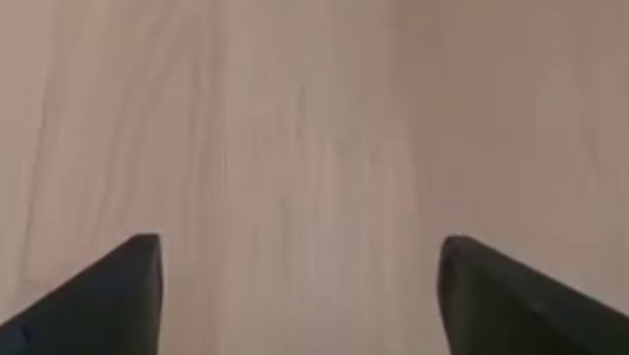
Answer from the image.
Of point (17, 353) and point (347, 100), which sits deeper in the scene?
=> point (347, 100)
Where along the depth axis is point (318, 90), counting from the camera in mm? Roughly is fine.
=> 211 millimeters
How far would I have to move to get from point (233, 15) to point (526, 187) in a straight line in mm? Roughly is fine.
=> 105 millimeters
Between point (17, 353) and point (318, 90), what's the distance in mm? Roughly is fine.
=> 155 millimeters
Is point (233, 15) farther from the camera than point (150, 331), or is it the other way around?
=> point (233, 15)
